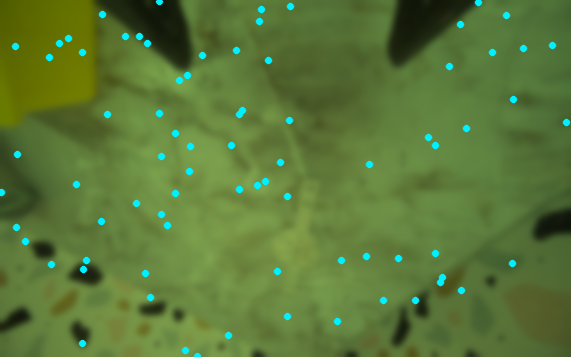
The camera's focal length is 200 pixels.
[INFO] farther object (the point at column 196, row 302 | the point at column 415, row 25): point at column 196, row 302
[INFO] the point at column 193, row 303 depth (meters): 0.374
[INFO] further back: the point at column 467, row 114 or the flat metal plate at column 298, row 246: flat metal plate at column 298, row 246
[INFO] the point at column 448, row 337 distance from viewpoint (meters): 0.259
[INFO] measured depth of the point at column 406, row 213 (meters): 0.210
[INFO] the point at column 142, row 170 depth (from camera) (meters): 0.260
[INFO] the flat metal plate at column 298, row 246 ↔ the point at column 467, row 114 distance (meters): 0.208
